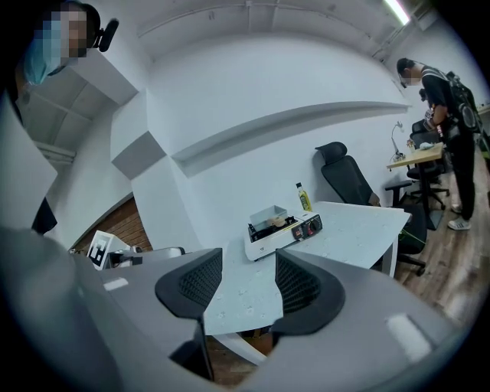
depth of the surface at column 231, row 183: 829 mm
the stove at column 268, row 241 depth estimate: 414 mm
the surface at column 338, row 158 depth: 745 mm
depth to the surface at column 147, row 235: 660 mm
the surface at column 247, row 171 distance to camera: 831 mm
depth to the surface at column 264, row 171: 833 mm
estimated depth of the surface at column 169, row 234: 659 mm
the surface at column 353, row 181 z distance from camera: 673 mm
